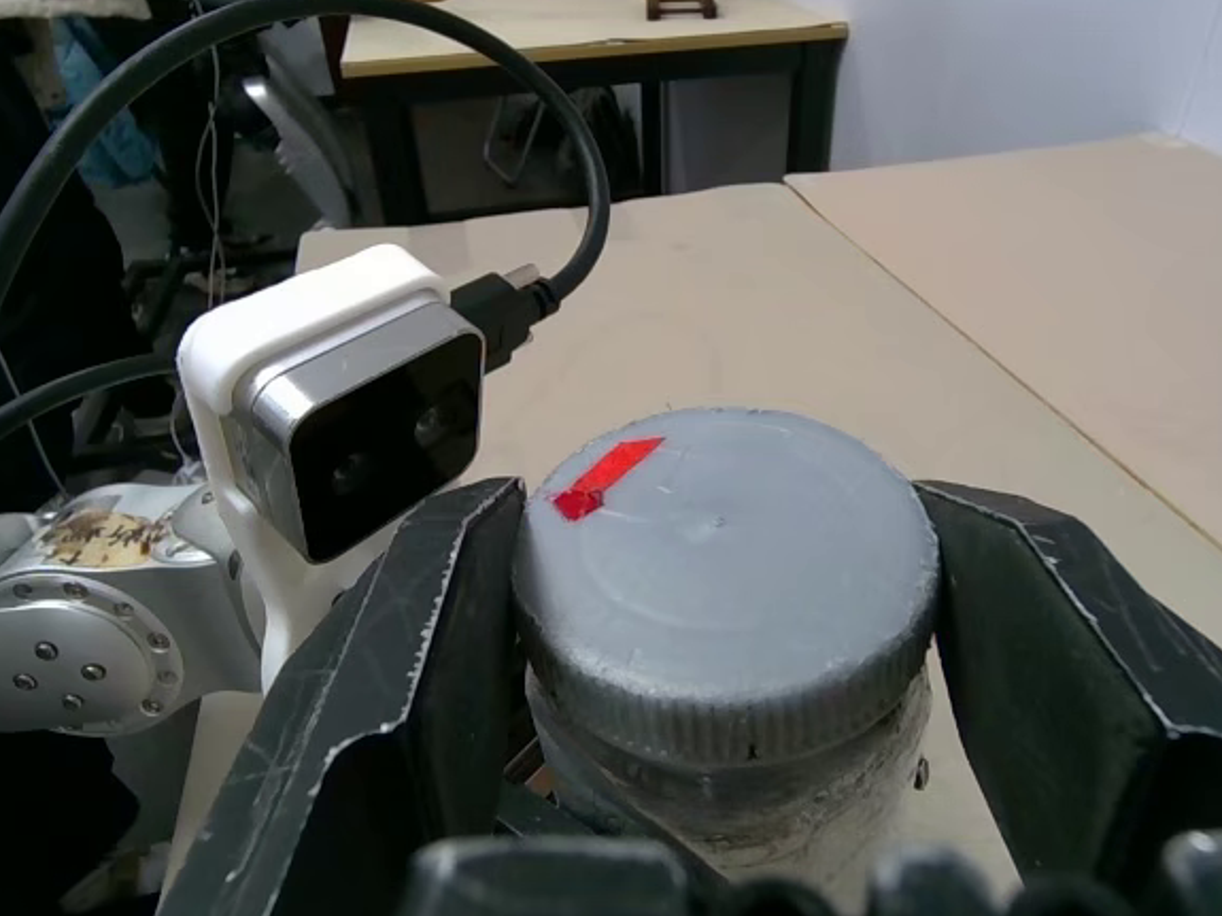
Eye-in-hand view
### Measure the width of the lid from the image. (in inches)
1.7 in.

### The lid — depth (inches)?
3.5 in.

